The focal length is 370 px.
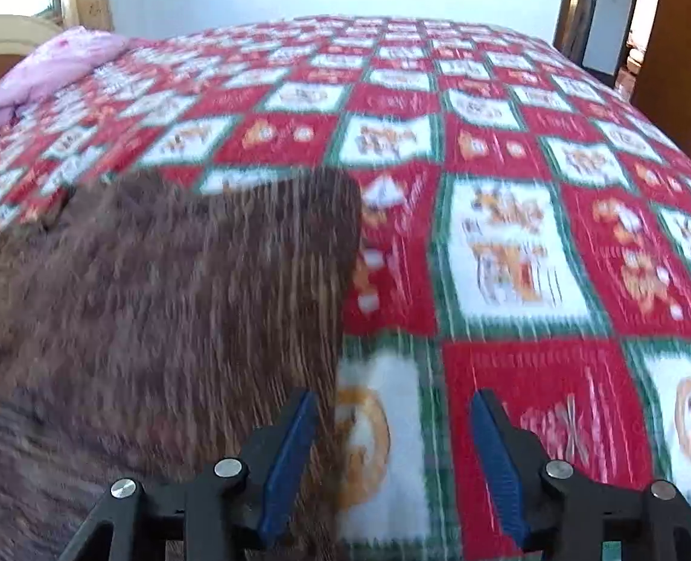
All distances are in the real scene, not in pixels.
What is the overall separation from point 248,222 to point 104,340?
0.10 m

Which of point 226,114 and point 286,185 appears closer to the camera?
point 286,185

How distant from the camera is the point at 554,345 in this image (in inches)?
5.96

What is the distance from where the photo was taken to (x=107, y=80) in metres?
0.69

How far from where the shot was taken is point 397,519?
0.11 m

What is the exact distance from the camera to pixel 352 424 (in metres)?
0.13

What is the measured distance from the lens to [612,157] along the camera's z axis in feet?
0.94

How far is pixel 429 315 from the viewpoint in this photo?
16.9cm

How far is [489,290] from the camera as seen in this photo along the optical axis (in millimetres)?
178

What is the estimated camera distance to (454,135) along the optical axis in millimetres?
301

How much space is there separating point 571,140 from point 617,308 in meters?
0.23

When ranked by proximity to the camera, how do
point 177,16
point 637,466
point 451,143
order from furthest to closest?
point 177,16 > point 451,143 > point 637,466

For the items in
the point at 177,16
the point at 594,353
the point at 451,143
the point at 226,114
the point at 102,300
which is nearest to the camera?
the point at 594,353

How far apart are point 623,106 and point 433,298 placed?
0.56 metres

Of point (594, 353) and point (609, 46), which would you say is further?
point (609, 46)

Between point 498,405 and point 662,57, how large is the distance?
275.1 cm

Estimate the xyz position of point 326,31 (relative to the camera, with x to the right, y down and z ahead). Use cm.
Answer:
(-6.2, -58.4, 73.1)

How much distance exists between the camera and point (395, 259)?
195 mm

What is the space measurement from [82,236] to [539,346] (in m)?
0.28

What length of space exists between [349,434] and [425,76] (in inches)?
17.96

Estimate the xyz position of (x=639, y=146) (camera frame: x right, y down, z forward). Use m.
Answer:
(0.337, -0.166, 0.314)

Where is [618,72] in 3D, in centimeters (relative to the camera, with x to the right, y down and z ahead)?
(275.7, -227.8, 265.5)
